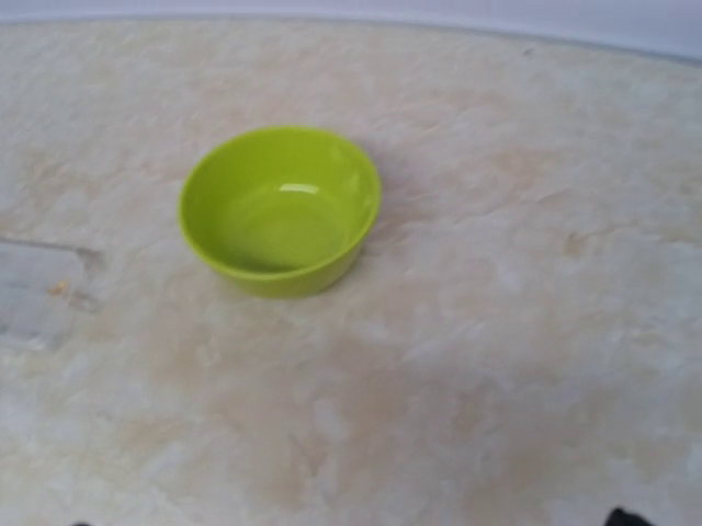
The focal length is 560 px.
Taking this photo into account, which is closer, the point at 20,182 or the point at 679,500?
the point at 679,500

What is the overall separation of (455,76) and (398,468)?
32.0cm

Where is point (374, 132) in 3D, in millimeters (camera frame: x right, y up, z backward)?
(21, 98, -408)

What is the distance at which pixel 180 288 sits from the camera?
333 mm

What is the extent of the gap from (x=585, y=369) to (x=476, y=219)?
0.119 m

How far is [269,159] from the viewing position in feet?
1.137

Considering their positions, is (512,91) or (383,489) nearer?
(383,489)

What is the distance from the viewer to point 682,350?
0.976ft

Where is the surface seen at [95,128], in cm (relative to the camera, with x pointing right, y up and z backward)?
(-20.2, 10.9, -42.4)

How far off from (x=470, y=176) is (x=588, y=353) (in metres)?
0.146

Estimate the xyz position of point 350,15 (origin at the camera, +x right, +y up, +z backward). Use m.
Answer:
(0.005, 0.238, -0.511)

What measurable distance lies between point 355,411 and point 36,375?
18.7 centimetres

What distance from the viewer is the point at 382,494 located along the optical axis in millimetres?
260

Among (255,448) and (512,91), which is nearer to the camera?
(255,448)

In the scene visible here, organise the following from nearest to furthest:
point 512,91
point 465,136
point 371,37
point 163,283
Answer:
point 163,283
point 465,136
point 512,91
point 371,37

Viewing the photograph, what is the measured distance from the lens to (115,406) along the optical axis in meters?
0.289

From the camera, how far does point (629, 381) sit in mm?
288

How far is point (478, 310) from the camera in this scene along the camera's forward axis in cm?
31.9

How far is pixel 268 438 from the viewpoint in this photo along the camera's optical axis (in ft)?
0.913

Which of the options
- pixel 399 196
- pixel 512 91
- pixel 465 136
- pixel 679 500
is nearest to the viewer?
pixel 679 500

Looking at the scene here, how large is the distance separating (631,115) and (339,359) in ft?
1.031

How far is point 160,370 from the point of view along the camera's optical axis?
30.2cm

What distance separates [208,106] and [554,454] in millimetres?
352
